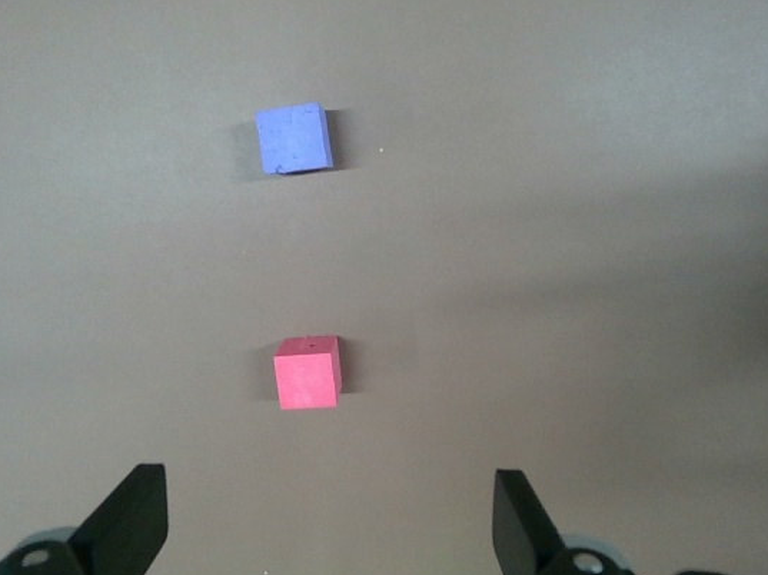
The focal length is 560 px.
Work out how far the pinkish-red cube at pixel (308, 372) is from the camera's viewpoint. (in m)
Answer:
0.571 m
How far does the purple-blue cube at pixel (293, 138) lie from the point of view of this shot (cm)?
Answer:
52.1 cm
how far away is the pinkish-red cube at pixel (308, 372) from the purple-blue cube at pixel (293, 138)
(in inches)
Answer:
9.2 in
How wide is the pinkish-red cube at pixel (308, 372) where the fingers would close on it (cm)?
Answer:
6.8 cm
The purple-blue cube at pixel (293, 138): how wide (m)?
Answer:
0.065 m
